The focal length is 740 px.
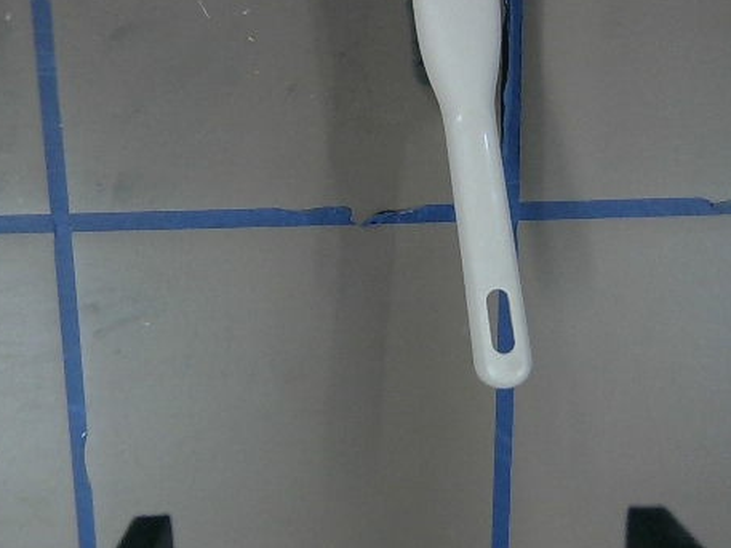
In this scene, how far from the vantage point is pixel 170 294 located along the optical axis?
0.397m

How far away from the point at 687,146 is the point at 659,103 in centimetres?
2.7

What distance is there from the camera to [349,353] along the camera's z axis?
40.9 centimetres

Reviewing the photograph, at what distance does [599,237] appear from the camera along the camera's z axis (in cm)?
40.2

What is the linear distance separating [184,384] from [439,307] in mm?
146

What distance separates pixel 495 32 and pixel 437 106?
0.061 metres

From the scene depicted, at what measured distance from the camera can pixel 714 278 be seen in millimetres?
410

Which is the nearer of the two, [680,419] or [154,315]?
[154,315]

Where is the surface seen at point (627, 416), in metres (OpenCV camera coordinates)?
(0.147, 0.080, 0.425)

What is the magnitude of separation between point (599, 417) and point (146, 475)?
0.844 feet

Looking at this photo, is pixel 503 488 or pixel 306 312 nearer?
pixel 306 312

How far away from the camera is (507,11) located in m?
0.375

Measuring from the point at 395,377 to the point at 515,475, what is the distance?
0.091 m

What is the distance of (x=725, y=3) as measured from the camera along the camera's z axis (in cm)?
38.0

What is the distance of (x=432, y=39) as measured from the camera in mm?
326

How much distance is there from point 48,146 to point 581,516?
36.0 centimetres

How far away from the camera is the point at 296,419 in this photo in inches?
16.34

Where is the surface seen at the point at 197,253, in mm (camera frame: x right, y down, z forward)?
(-90, -11, 393)

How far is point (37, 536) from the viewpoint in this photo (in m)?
0.422

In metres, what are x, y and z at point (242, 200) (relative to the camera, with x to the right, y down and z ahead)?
(-0.065, -0.039, 0.388)
